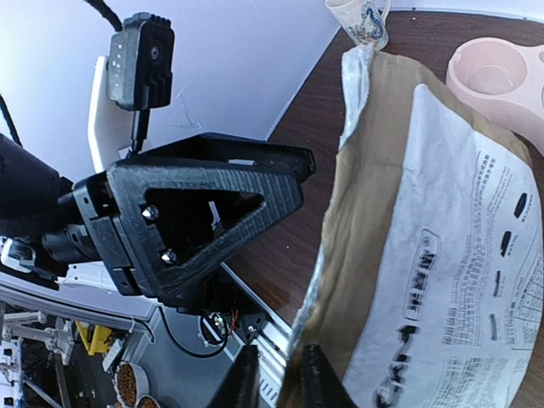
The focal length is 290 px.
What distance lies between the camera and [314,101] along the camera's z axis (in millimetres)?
595

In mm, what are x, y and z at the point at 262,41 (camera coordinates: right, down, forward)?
(-32, -371, 595)

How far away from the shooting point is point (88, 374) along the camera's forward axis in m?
2.384

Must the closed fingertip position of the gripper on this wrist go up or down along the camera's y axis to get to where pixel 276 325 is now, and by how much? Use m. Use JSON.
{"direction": "down", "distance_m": 0.149}

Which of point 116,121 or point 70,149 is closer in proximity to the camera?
point 116,121

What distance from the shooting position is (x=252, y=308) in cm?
47.8

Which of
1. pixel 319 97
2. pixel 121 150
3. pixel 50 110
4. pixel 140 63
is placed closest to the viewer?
pixel 140 63

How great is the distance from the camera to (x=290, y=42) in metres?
0.635

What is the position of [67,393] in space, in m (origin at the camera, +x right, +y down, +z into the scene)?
(-2.631, 2.405, 2.405)

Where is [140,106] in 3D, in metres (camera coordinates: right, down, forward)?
(-0.071, -0.050, 0.134)

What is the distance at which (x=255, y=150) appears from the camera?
17.4cm

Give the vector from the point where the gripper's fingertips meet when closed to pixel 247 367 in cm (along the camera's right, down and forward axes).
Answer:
(-1.0, -0.6, -1.6)

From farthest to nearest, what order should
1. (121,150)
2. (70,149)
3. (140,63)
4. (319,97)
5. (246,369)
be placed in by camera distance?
(319,97) > (70,149) > (121,150) > (140,63) > (246,369)

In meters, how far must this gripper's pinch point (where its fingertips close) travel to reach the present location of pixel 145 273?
0.071

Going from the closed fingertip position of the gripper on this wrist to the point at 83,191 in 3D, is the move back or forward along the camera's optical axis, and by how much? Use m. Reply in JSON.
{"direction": "forward", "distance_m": 0.020}

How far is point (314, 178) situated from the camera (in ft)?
1.697

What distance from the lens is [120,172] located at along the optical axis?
0.104 meters

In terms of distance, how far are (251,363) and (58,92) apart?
537 millimetres

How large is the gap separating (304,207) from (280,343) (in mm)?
235

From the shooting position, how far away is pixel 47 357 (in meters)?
2.443

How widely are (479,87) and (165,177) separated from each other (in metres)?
0.490

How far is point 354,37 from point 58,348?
58.43 inches

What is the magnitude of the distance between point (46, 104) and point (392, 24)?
731 mm

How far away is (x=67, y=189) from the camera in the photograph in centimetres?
16.4

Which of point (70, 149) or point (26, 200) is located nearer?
point (26, 200)

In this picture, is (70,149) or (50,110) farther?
(70,149)

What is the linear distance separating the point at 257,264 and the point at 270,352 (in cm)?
16.2
